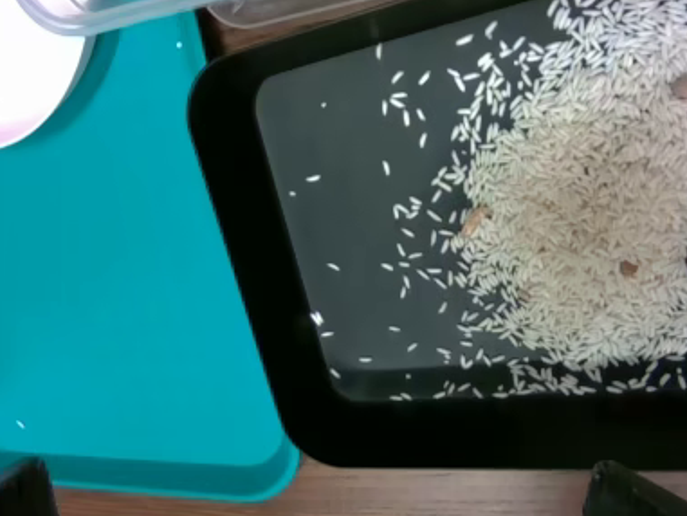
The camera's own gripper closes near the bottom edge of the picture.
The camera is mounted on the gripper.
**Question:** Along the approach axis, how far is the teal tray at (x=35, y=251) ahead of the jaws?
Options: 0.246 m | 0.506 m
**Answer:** 0.246 m

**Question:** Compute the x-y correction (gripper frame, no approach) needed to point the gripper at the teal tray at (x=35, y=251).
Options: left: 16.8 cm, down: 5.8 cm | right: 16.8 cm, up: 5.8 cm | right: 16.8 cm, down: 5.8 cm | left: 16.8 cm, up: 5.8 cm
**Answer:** left: 16.8 cm, down: 5.8 cm

